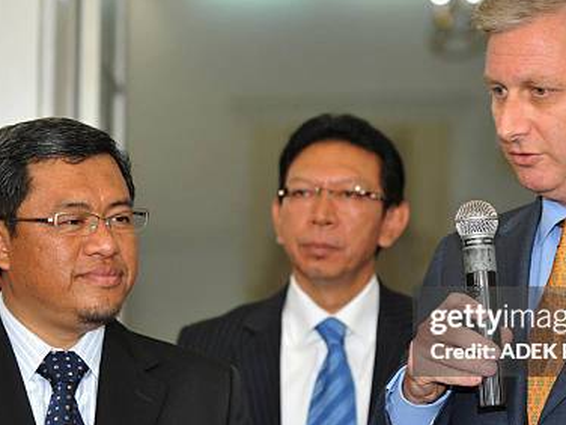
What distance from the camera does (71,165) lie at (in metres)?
2.66

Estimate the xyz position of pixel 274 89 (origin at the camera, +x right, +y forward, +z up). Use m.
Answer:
(-0.04, 7.03, 0.67)

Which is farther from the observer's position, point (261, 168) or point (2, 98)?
point (261, 168)

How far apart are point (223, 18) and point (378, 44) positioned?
86 centimetres

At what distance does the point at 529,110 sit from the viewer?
7.48ft

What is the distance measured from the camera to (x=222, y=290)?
6.87 metres

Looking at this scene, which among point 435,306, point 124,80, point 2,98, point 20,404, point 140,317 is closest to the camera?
point 435,306

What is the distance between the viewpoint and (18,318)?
2.68 metres

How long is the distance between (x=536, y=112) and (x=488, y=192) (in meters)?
4.61

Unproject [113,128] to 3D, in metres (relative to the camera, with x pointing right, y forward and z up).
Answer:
(-0.58, 4.48, 0.29)

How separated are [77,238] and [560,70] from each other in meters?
1.02

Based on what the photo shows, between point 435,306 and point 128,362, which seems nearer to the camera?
point 435,306

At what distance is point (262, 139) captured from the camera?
695 cm

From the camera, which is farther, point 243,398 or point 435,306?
point 243,398

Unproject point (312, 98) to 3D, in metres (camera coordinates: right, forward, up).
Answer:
(0.16, 7.03, 0.62)

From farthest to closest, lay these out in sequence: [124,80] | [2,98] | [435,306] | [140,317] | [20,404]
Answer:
[140,317]
[124,80]
[2,98]
[20,404]
[435,306]

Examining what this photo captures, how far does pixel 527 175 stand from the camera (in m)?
2.31

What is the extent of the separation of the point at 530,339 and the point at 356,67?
16.5ft

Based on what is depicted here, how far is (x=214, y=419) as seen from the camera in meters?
2.62

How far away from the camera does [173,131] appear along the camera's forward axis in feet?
22.9

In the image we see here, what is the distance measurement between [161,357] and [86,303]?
22 cm

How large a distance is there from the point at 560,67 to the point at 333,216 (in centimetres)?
137

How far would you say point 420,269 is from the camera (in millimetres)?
6756
